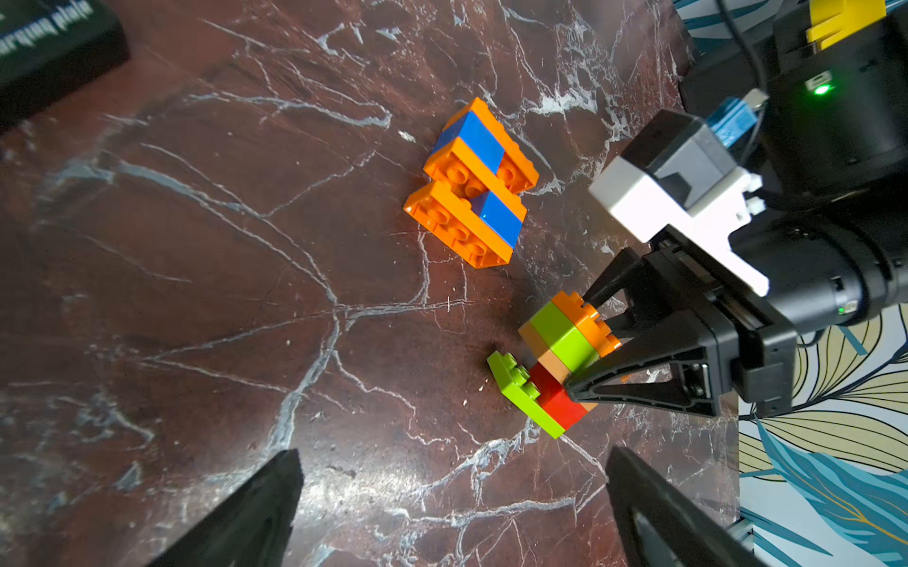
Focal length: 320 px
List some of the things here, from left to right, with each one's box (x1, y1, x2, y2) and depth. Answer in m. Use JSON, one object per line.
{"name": "orange blue toy brick assembly", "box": [404, 180, 513, 268], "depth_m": 0.184}
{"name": "orange blue toy brick assembly", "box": [445, 98, 539, 194], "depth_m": 0.211}

